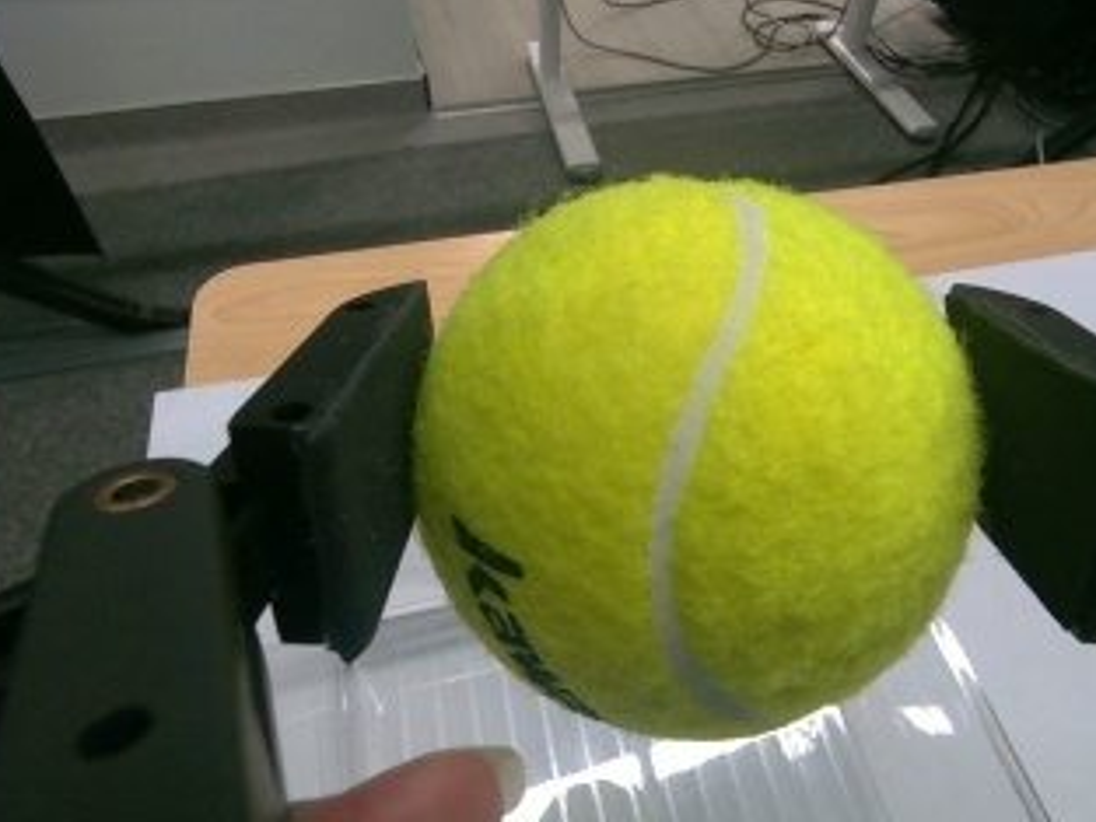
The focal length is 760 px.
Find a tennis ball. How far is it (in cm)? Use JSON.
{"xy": [702, 445], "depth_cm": 7.2}
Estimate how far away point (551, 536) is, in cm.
7.8
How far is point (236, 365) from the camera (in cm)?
34.4
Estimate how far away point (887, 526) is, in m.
0.077
